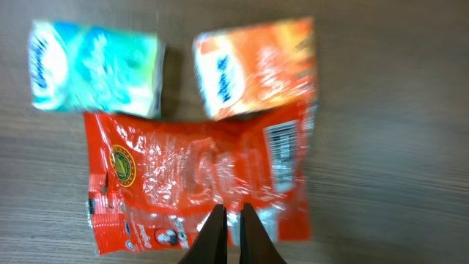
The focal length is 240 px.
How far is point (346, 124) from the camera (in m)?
0.181
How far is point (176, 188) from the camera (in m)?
0.156
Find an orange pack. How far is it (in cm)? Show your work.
Position in the image: (256, 59)
Edge pixels: (251, 27), (264, 108)
Apparent size = √((264 - 251)² + (108 - 27)²) = 82 px
Actual size ≈ 4.8 cm
Distance = focal length × actual size / apparent size = 240 × 4.8 / 82 = 14.0 cm
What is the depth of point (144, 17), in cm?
16.1
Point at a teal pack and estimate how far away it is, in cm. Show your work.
Position in the image: (97, 64)
Edge pixels: (29, 64), (161, 73)
Apparent size = √((161 - 29)² + (73 - 64)²) = 132 px
Actual size ≈ 7.6 cm
Distance = focal length × actual size / apparent size = 240 × 7.6 / 132 = 13.8 cm
